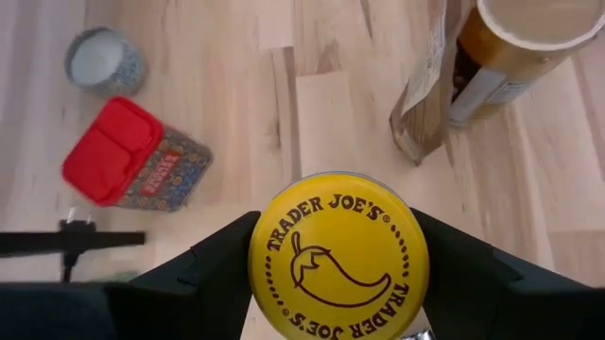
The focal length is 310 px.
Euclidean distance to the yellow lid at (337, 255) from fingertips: 34 mm
